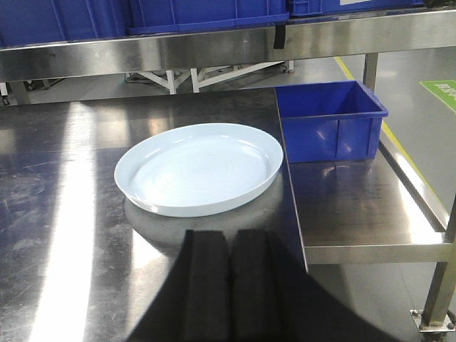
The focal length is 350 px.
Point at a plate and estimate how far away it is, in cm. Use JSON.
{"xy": [204, 169], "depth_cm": 40.0}
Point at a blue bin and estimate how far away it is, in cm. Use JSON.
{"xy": [331, 120], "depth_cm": 110.5}
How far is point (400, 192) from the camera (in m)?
0.985
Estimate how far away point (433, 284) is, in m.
0.893
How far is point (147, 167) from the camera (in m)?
0.415
